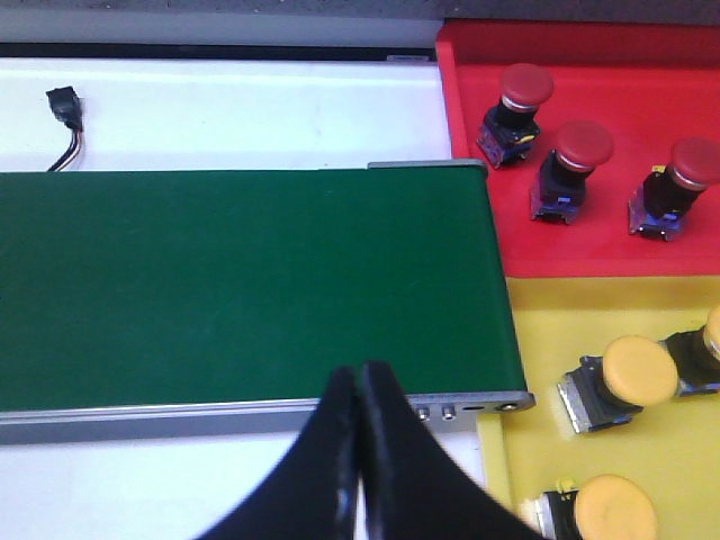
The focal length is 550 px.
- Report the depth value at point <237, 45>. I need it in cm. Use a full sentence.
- Looking through the camera, point <237, 45> is about 51 cm away.
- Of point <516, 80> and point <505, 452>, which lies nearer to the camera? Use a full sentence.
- In the comparison between point <516, 80> and point <505, 452>, the closer to the camera is point <505, 452>.
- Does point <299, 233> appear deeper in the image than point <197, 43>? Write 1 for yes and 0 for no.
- 0
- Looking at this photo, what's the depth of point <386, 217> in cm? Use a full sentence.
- Along the camera's viewing axis, point <386, 217> is 34 cm out.
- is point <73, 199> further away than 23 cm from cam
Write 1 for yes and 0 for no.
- 1
